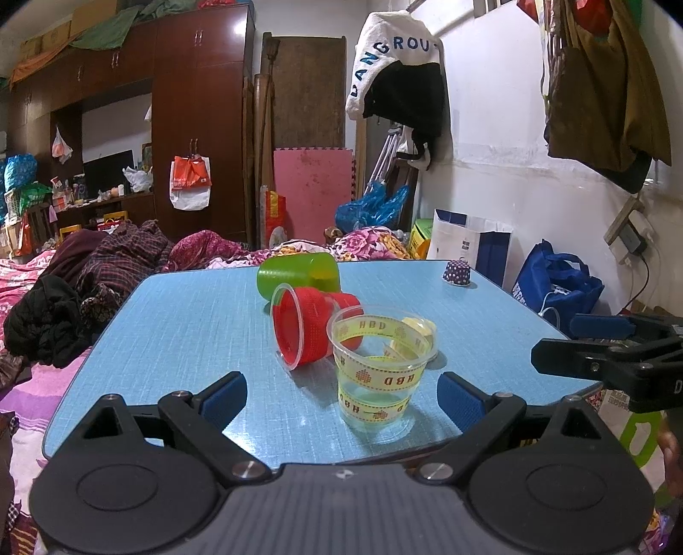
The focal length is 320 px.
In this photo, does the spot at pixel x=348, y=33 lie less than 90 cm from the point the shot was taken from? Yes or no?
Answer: No
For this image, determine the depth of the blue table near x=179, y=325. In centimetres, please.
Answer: Around 34 cm.
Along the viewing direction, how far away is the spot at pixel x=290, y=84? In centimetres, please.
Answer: Looks like 237 cm.
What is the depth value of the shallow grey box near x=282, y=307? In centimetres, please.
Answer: I can't see the shallow grey box here.
